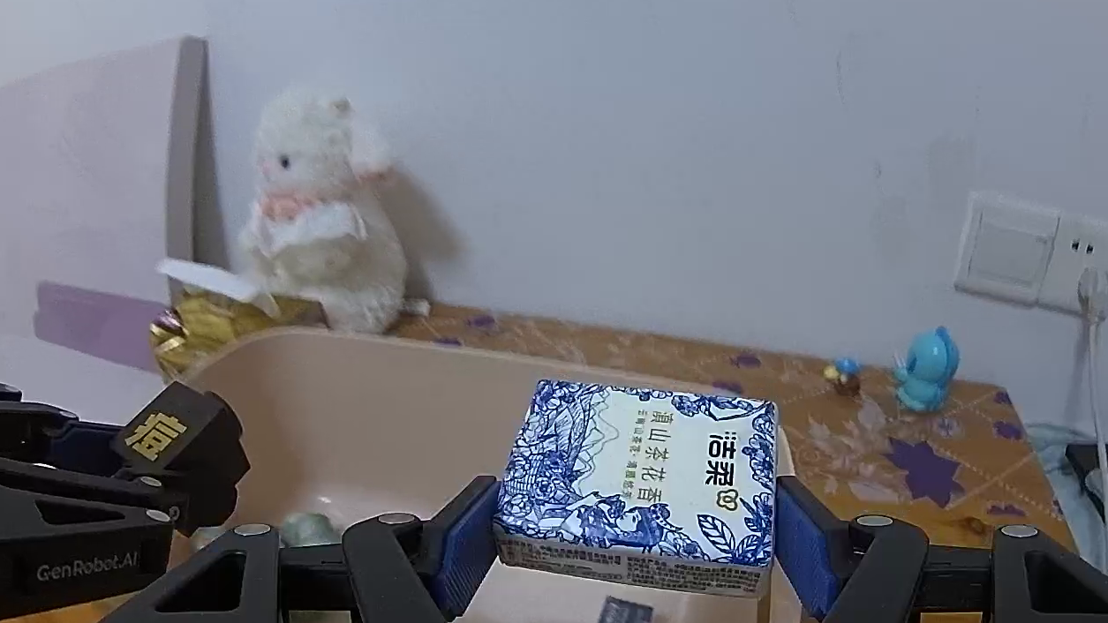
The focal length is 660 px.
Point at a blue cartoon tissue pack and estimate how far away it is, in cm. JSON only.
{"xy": [624, 485], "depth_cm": 13.3}
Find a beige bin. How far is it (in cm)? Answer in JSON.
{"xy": [355, 426], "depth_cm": 35.7}
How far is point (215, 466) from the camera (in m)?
0.189
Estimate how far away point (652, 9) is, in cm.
49.6
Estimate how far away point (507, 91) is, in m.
0.548
